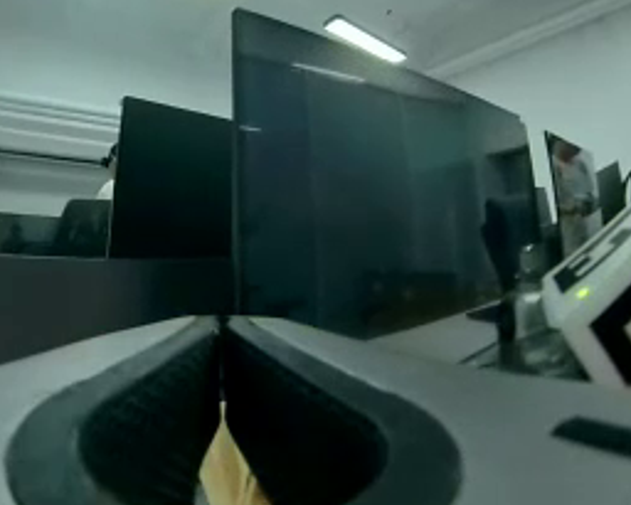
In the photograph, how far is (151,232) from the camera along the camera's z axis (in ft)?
1.487

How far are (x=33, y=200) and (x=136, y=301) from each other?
10.666 feet

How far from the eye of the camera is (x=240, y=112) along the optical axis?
0.266m

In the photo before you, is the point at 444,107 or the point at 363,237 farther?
the point at 444,107

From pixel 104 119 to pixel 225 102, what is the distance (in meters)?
1.505

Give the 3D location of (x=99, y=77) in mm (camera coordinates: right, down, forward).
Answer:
(-1936, -1523, 2721)

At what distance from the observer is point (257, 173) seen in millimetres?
277

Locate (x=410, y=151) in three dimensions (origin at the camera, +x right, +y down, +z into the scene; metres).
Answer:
(0.110, -0.108, 0.419)

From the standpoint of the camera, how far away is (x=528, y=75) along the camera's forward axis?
12.278ft

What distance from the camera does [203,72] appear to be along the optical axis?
3.503 m

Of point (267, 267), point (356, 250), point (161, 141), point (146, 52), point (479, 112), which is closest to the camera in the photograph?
point (267, 267)

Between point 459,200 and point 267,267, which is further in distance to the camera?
point 459,200

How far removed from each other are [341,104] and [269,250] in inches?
6.22

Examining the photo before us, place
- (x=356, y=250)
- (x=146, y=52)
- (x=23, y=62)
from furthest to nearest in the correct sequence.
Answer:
(x=146, y=52) > (x=23, y=62) > (x=356, y=250)

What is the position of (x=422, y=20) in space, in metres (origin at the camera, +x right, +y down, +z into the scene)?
(1.376, -2.530, 3.796)

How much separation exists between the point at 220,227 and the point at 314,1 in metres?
3.631

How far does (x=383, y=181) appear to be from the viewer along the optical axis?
38.6 cm

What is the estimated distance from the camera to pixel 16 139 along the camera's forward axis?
2.420 metres

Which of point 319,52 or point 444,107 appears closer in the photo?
point 319,52

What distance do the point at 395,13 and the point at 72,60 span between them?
11.328 feet

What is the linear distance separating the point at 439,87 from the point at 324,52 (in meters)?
0.215

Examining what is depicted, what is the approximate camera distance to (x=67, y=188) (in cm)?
287.9

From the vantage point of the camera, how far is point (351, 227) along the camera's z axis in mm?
354
